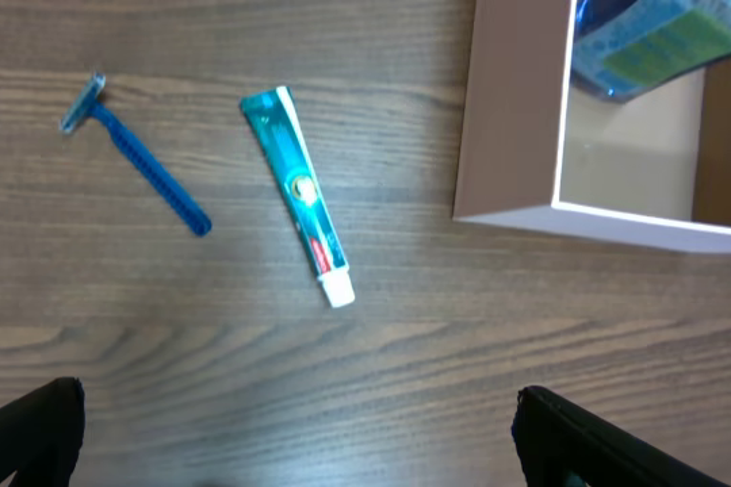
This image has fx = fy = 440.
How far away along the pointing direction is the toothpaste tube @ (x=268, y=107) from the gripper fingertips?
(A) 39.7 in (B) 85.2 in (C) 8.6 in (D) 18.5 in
C
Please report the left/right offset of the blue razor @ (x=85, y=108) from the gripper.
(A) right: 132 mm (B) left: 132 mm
B
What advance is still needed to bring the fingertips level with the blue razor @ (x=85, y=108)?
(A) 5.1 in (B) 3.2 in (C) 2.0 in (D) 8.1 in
D
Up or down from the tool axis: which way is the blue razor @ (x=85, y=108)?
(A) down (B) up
B
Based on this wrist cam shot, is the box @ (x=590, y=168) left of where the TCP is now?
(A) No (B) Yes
A
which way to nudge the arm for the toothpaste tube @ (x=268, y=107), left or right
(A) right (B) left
B
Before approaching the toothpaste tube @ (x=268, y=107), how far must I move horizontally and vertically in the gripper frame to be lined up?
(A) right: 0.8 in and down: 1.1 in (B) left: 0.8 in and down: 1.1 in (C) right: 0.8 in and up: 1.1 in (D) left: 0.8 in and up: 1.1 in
D
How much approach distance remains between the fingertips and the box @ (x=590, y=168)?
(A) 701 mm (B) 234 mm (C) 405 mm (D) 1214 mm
B
